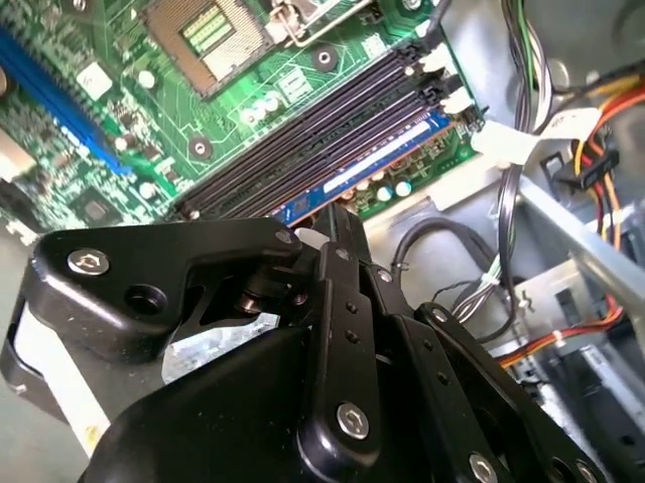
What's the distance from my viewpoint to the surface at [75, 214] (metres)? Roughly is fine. About 0.22m
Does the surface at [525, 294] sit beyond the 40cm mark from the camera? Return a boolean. False
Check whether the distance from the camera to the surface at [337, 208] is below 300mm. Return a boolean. True
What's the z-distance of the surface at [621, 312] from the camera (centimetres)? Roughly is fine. About 20cm
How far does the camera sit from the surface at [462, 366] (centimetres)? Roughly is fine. About 10cm
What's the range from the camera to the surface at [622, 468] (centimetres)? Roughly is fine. About 19cm
